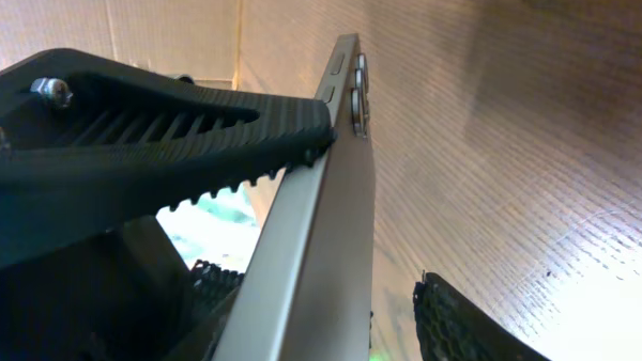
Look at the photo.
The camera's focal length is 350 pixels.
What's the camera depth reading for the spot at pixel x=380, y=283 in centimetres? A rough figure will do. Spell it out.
Twenty-eight centimetres
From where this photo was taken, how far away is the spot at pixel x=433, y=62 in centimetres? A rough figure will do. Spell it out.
Twenty-one centimetres
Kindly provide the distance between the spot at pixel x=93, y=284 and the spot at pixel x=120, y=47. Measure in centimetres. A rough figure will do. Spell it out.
Sixty-four centimetres
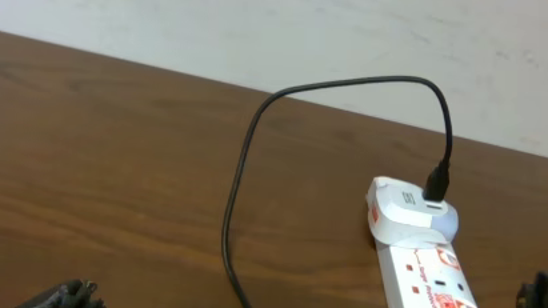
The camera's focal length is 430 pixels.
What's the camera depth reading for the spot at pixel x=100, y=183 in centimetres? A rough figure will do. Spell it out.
Thirty-eight centimetres
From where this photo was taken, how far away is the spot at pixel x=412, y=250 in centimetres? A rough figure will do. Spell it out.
Thirty-four centimetres
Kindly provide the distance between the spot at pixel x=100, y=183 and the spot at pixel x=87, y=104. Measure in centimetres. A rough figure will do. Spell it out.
Fifteen centimetres
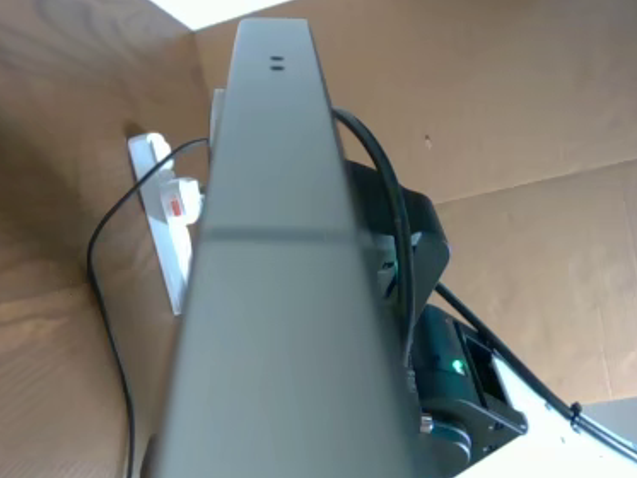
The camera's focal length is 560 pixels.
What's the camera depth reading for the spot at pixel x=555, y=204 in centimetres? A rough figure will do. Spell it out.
One hundred centimetres
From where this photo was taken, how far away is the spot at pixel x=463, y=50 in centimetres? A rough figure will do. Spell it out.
Ninety-seven centimetres
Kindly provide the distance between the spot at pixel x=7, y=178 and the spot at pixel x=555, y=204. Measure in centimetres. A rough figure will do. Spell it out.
Eighty-eight centimetres
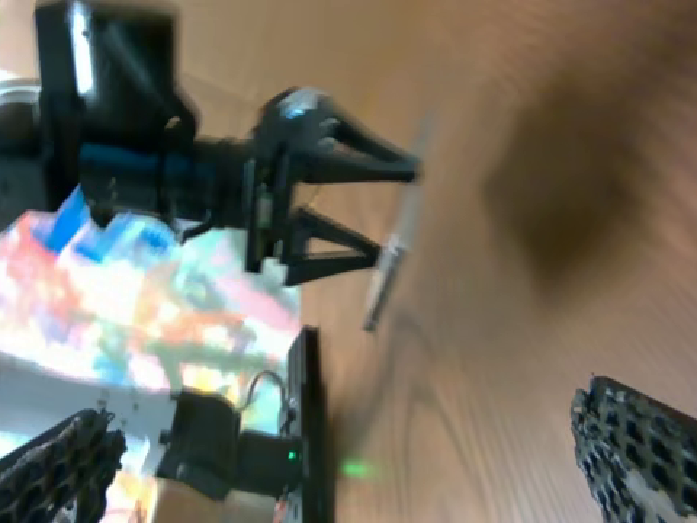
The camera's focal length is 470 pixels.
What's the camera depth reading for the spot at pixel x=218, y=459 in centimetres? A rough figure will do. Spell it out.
Forty-five centimetres
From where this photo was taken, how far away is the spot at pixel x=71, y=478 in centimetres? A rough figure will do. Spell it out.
Eight centimetres
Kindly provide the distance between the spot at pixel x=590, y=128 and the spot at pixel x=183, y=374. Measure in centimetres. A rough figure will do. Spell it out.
One hundred sixteen centimetres
